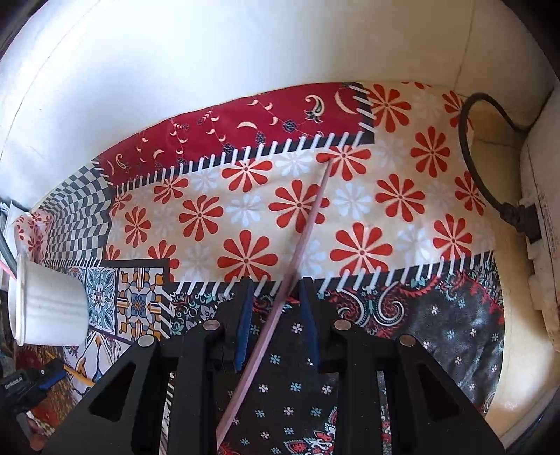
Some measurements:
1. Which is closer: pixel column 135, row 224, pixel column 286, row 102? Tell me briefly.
Should be pixel column 286, row 102.
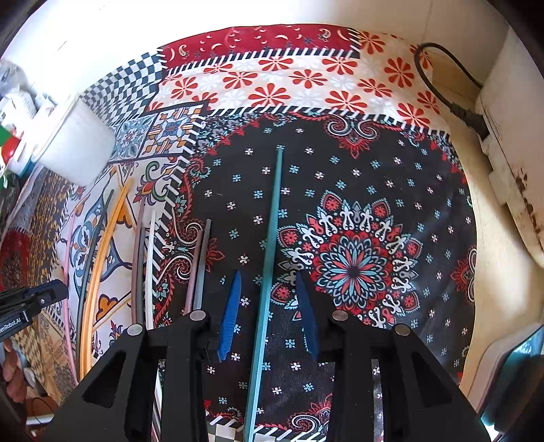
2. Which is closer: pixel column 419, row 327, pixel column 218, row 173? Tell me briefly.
Should be pixel column 419, row 327.
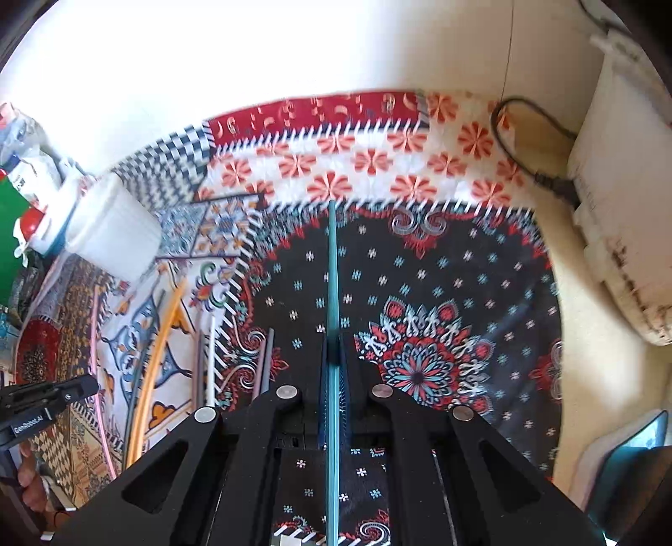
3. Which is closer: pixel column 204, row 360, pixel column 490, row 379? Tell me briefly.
Should be pixel column 490, row 379.
